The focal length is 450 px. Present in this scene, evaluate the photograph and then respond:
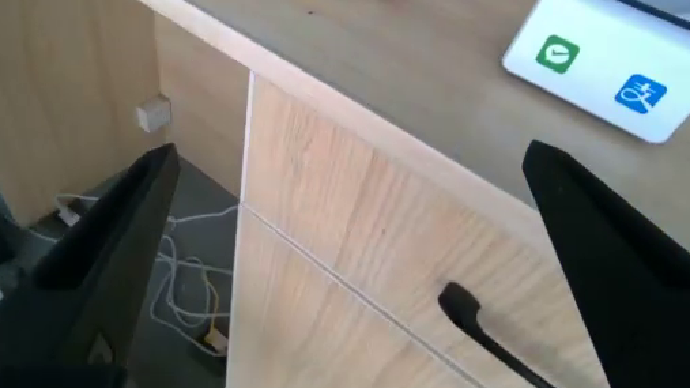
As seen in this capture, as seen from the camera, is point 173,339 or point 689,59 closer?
point 689,59

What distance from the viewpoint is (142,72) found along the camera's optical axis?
1.22 metres

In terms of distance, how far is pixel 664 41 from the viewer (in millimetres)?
208

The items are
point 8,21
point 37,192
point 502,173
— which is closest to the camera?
point 502,173

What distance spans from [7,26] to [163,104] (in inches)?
19.61

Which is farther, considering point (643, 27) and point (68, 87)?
point (68, 87)

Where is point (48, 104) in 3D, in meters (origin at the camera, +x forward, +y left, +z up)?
(1.035, 0.724, 0.219)

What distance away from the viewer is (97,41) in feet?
3.41

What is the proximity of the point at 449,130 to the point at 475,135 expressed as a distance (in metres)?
0.01

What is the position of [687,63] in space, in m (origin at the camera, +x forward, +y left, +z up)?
(0.206, -0.156, 0.060)

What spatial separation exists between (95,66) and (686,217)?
122.4cm

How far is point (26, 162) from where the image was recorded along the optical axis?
108.6 cm

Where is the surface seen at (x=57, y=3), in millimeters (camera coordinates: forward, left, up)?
(907, 621, 412)

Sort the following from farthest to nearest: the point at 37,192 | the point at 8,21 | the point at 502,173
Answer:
1. the point at 37,192
2. the point at 8,21
3. the point at 502,173

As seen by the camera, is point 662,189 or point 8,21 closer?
point 662,189

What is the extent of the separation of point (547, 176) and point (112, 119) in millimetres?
1342

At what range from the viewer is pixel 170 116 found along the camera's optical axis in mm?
1378

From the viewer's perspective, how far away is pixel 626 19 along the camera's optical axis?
0.21 metres

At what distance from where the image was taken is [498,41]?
264 millimetres

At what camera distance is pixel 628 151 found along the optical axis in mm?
218

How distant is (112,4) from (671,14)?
3.638ft

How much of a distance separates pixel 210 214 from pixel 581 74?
124.7 cm

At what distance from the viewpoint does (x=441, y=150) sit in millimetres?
203
